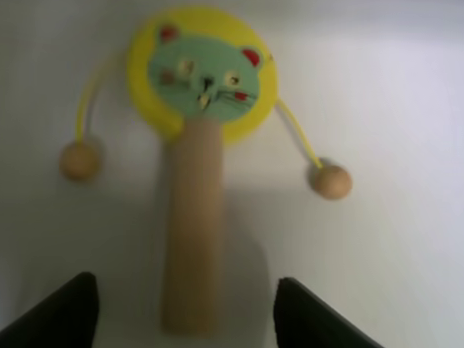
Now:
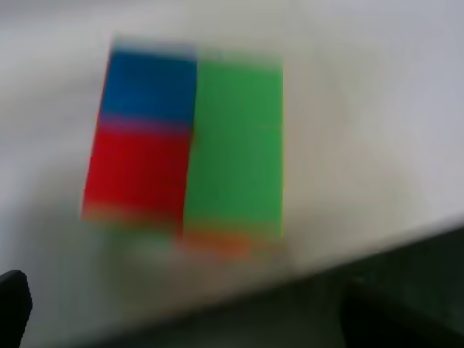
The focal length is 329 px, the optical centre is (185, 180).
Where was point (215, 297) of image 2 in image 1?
out of view
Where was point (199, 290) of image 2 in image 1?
out of view
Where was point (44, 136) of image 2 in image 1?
out of view
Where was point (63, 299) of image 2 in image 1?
out of view
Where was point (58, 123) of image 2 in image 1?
out of view
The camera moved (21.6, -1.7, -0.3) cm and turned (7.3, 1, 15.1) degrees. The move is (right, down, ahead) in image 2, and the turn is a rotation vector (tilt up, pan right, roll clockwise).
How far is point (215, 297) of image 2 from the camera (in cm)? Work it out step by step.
Match in image 1: out of view, so can't triangulate
Depth ≈ 12.5 cm
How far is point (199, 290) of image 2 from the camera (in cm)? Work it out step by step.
Match in image 1: out of view, so can't triangulate
Depth ≈ 12.5 cm
